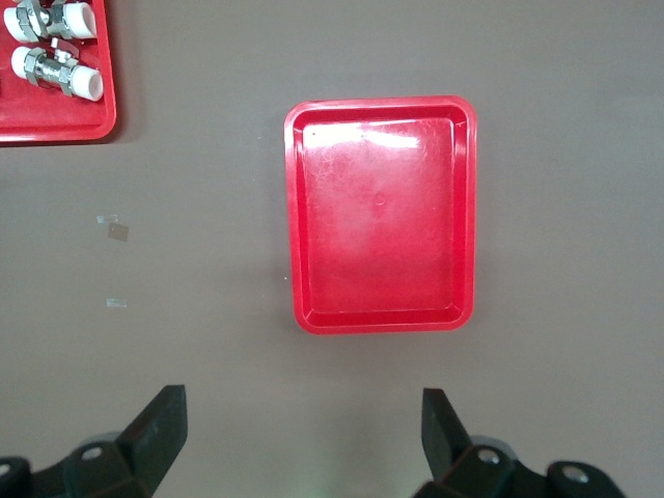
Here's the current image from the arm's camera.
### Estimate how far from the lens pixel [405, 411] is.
65.0 cm

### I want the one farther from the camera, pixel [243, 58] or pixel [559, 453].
Pixel [559, 453]

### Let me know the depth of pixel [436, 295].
61.5 cm

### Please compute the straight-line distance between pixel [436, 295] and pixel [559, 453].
34.8 cm

